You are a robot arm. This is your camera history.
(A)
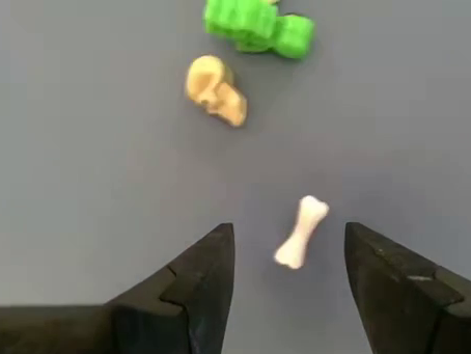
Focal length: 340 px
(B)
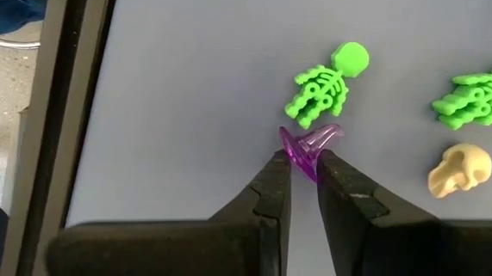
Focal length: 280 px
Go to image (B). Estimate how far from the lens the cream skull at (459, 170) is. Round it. 10 centimetres
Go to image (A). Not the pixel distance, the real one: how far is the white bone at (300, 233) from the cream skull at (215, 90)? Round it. 6 centimetres
